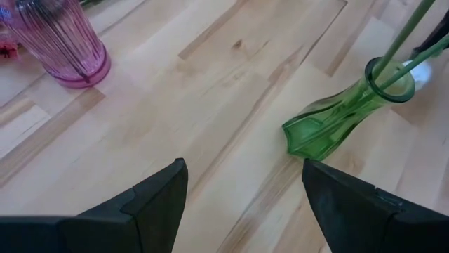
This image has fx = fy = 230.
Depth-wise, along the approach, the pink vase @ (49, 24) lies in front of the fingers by 10.7 cm.
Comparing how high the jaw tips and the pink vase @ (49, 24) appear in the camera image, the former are lower.
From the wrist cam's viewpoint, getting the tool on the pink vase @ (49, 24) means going up.
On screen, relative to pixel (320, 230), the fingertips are higher.
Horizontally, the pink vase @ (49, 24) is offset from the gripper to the left.
